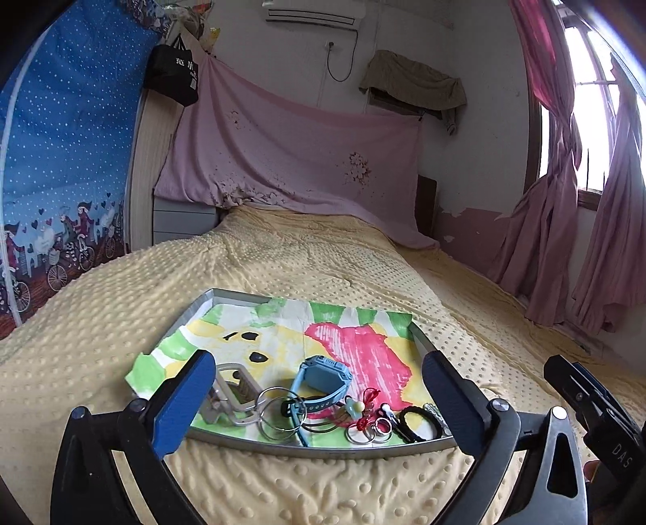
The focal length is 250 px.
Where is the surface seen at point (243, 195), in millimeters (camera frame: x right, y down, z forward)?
(-420, -476, 1273)

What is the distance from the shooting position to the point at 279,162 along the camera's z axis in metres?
1.44

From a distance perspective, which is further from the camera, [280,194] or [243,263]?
[280,194]

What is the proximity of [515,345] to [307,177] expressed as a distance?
1427 millimetres

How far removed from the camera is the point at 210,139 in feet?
4.14

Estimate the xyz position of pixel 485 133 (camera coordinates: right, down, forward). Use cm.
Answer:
(107.0, -95.8, 112.2)

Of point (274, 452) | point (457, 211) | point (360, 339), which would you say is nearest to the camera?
point (274, 452)

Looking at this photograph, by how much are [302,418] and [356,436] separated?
5.7 centimetres

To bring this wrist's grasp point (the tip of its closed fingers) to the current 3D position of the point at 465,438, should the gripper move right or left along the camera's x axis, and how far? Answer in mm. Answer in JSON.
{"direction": "right", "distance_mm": 50}

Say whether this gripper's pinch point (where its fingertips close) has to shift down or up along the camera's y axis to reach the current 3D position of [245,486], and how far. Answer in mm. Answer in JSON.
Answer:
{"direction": "down", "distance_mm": 124}

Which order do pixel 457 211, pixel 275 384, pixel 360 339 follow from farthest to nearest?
1. pixel 457 211
2. pixel 360 339
3. pixel 275 384

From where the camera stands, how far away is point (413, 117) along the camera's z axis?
4.938 feet

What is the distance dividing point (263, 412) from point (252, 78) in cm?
200.9

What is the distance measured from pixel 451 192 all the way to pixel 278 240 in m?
1.39

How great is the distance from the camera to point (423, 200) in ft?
5.55

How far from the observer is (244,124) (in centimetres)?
137.7

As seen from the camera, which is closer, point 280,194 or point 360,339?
point 360,339

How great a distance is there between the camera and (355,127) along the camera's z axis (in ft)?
5.00

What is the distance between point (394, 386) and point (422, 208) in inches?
67.44

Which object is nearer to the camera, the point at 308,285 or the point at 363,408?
the point at 363,408

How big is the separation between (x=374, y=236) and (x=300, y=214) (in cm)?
40.8

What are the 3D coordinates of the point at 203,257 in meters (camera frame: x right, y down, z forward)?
(-0.274, -0.056, 0.542)

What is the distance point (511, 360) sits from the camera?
0.47 meters

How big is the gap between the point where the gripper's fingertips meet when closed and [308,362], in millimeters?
138

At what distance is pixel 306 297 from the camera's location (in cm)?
50.5

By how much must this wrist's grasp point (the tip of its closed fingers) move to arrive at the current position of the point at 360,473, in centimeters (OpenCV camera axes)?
(3.6, 13.1, 3.6)

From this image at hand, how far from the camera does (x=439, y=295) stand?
0.84 m
